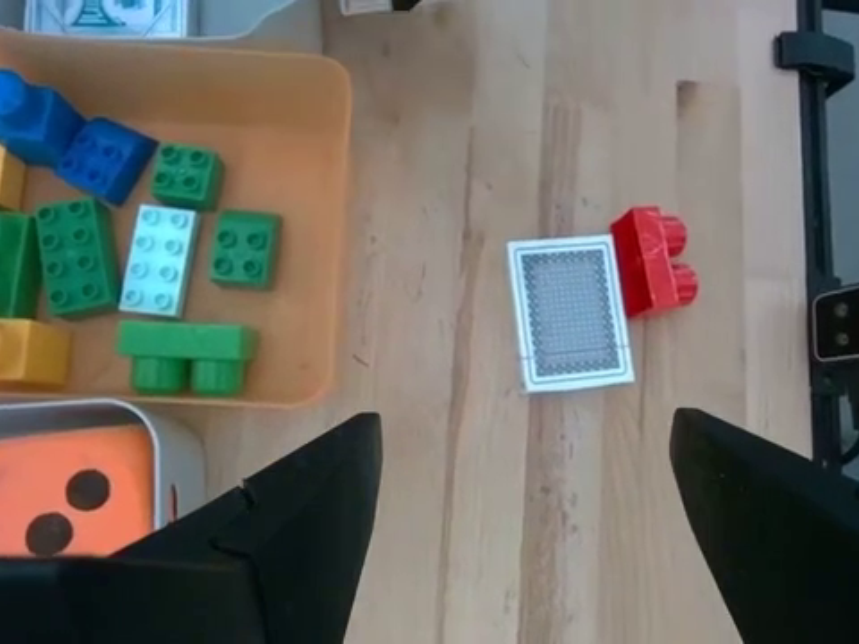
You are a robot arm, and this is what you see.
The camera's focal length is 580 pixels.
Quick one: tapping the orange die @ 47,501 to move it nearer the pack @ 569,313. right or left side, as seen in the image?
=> left
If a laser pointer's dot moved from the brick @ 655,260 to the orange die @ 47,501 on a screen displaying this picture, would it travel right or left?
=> left
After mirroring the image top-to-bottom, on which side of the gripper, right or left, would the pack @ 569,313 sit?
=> right
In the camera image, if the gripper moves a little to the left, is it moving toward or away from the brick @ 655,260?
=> away from
